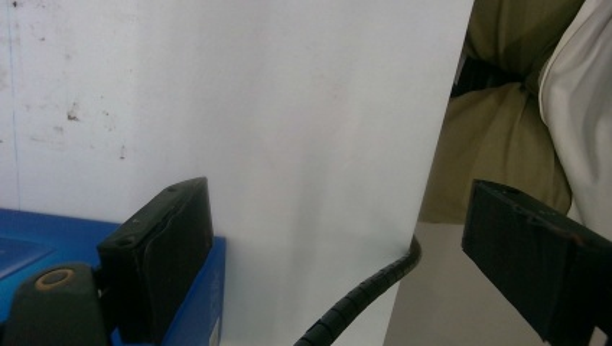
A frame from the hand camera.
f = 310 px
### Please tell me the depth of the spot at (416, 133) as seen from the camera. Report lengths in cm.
22.1 cm

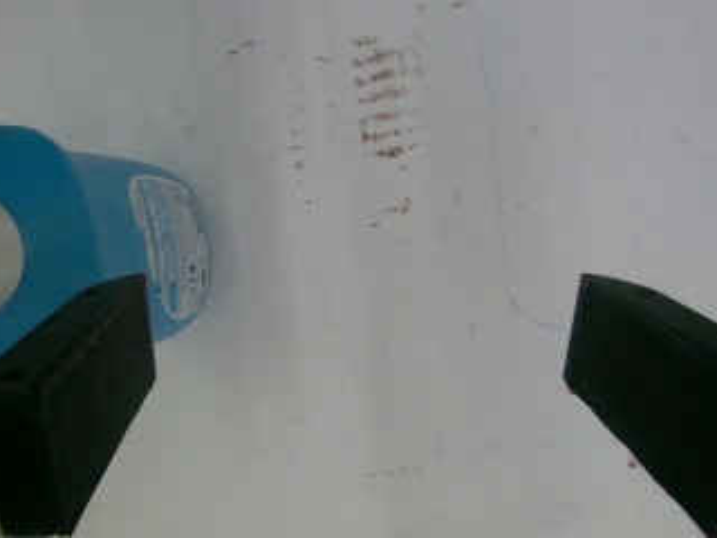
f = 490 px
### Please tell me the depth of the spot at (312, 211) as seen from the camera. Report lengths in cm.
29.2 cm

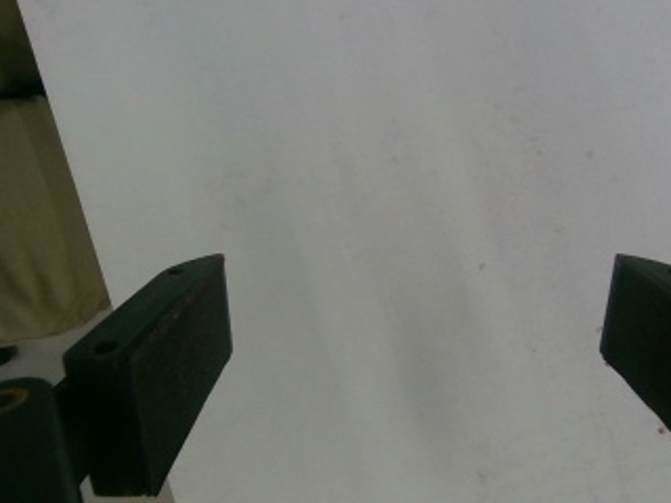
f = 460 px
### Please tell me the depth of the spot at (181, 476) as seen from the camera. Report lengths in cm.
21.6 cm

